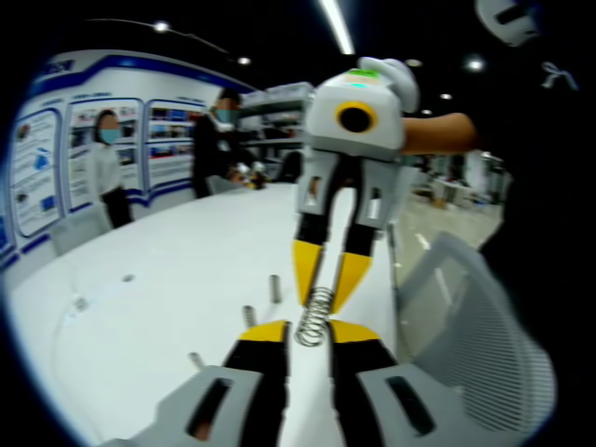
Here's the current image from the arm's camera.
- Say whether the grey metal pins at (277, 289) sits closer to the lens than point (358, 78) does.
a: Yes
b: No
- b
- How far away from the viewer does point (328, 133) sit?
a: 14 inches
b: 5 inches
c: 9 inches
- b
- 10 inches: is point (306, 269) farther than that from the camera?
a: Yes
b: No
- b
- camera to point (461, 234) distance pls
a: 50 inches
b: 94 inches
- b
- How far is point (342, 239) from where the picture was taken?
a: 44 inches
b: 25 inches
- b
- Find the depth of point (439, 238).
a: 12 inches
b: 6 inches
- a
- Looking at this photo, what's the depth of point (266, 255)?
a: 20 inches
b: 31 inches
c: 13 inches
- a
